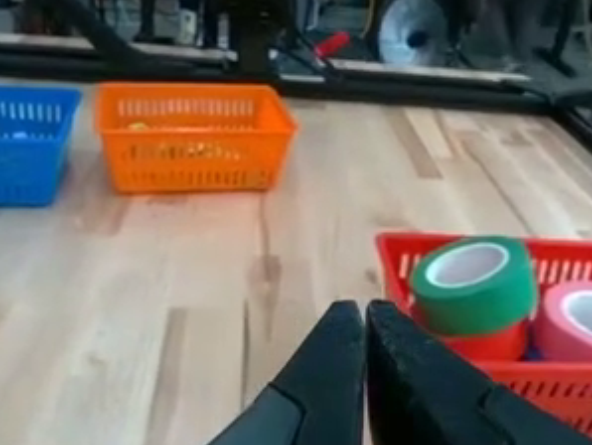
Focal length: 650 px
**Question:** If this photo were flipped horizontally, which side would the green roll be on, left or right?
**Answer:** left

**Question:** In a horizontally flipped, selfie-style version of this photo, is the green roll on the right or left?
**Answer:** left

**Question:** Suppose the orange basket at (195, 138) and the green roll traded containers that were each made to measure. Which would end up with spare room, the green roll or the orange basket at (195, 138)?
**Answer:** the green roll

